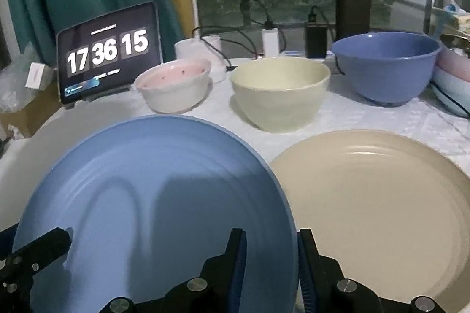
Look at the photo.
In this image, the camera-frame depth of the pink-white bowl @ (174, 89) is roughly 321 mm.
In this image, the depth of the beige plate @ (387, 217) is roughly 199 mm.
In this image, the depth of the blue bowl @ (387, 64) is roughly 270 mm.
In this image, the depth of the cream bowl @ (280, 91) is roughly 256 mm.
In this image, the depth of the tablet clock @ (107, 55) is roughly 423 mm.
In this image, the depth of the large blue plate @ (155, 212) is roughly 151 mm.
